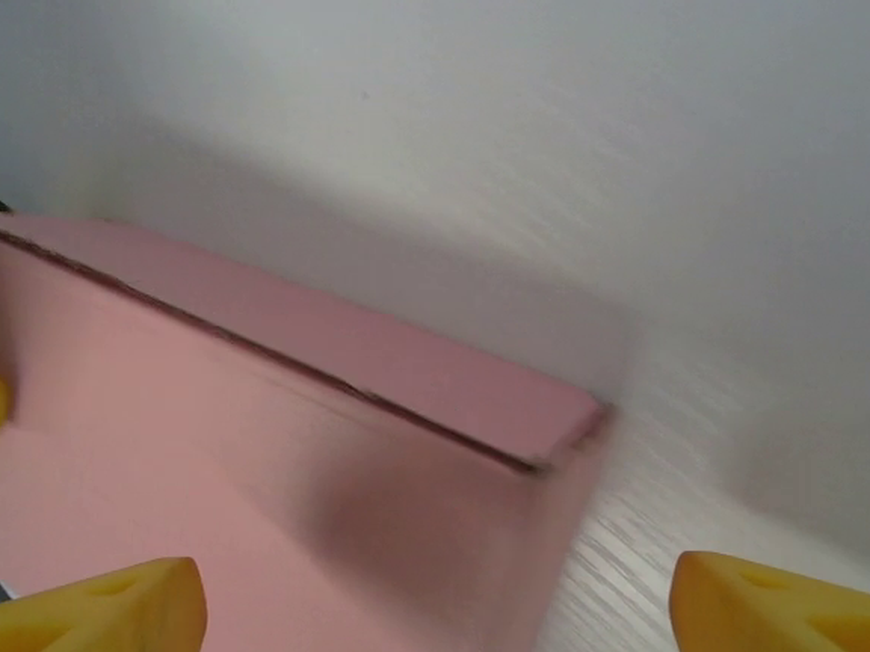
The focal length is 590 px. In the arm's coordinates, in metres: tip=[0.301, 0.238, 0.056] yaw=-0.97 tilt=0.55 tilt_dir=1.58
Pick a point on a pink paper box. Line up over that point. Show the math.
Pink paper box: pixel (372, 483)
Where the gripper would land: (440, 584)
Error right in the image ≈ -0.011 m
Error up in the image ≈ 0.015 m
Image right, in the arm's axes = (cos(yaw), sin(yaw)) = (cos(-0.97), sin(-0.97)) = (0.565, -0.825)
Image up, in the arm's axes = (-sin(yaw), cos(yaw)) = (0.825, 0.565)
Move = error right × image right + error up × image up = -0.011 × (0.565, -0.825) + 0.015 × (0.825, 0.565) = (0.006, 0.018) m
Target = tip + move = (0.301, 0.238) + (0.006, 0.018) = (0.307, 0.256) m
Distance to move = √(0.006² + 0.018²) = 0.019 m
Lined up before moving (within 0.02 m)? 0.019 < 0.02, so yes
